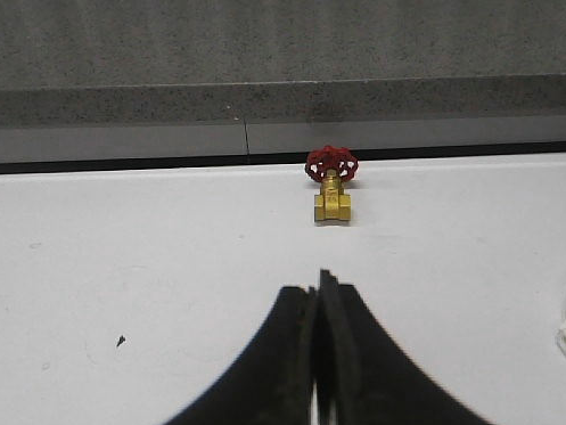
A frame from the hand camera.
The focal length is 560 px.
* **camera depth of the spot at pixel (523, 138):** 58.5 cm
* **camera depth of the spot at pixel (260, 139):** 59.8 cm
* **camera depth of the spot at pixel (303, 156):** 60.8 cm
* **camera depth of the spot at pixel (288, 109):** 55.4 cm
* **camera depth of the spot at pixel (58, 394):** 39.5 cm
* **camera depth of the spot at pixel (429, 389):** 7.8 cm
